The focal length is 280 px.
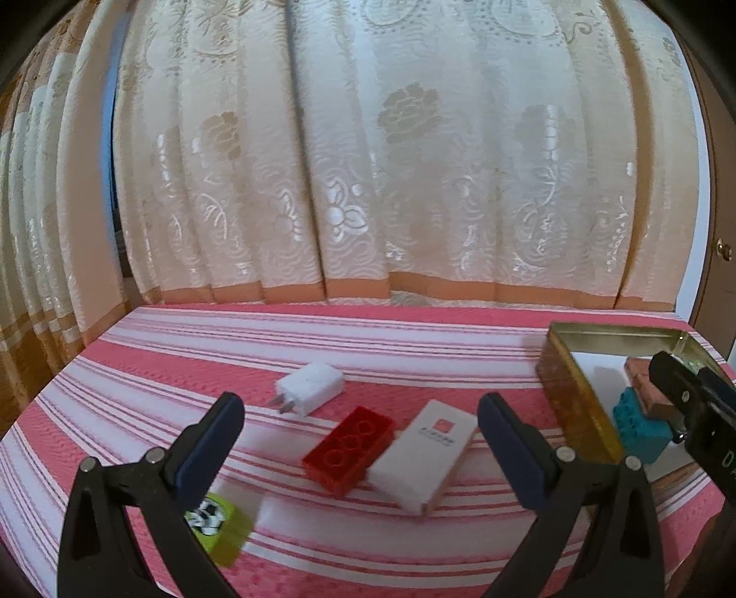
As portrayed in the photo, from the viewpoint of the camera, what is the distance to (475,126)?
0.258m

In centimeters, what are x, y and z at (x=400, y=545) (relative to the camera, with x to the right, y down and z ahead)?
(2.3, 13.0, 11.8)

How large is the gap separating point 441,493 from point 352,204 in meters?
0.305

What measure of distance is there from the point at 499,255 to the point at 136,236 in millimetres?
596

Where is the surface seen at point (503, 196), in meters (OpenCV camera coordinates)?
(0.192, -0.158, 0.317)

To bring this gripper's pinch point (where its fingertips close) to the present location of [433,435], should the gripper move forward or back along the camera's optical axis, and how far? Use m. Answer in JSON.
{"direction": "forward", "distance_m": 0.033}

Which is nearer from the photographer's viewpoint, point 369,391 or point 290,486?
point 290,486

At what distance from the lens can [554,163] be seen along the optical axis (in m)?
0.267

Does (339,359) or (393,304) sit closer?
(339,359)

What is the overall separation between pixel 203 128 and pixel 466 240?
1.300 ft

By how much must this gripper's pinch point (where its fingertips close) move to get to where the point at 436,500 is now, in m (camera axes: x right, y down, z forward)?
(0.046, 0.076, 0.006)

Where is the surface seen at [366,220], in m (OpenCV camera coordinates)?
(0.008, -0.116, 0.332)

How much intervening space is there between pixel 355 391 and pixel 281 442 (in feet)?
0.266

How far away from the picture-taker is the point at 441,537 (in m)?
0.119

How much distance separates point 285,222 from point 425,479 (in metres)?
0.326

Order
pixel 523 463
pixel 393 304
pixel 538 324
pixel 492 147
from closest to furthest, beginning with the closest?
pixel 523 463 → pixel 492 147 → pixel 538 324 → pixel 393 304

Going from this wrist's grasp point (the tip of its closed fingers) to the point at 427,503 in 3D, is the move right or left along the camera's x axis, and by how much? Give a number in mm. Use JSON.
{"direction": "right", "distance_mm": 36}

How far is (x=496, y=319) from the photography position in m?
0.347

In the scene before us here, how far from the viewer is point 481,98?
241mm

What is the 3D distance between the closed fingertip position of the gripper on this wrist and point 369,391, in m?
0.116

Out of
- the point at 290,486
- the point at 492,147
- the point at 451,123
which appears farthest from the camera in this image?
the point at 492,147

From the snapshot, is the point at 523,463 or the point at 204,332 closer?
the point at 523,463

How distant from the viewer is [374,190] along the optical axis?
0.352 metres

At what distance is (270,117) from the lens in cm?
26.6

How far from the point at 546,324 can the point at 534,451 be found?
33.7cm

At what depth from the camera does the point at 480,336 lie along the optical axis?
0.311m

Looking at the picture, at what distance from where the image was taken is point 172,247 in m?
0.369
